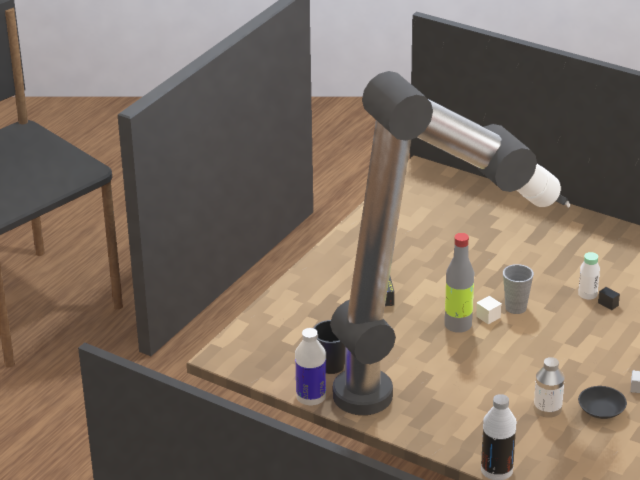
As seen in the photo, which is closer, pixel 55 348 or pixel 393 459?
pixel 393 459

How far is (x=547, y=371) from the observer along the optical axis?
3473 mm

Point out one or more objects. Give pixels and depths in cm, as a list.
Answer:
- cup [517, 287]: 375.7 cm

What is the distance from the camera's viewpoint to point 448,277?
3.691m

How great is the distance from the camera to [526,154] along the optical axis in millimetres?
3293

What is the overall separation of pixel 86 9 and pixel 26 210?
1421 millimetres

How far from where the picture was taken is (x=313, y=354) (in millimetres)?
3495

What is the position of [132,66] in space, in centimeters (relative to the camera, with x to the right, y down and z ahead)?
(-64.4, -59.6, 595.0)

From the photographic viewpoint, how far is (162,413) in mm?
3284

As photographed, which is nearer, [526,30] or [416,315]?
[416,315]

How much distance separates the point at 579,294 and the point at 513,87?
0.547m

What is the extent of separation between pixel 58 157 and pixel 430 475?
1.367 m

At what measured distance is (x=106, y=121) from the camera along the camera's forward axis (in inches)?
231.38

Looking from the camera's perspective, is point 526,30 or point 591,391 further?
point 526,30

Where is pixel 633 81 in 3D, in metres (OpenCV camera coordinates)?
(0.706, -0.357, 3.900)

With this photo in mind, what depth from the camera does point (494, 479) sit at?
336.6 centimetres

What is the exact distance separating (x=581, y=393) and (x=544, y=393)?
3.90 inches

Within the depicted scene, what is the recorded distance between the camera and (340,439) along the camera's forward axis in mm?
4515
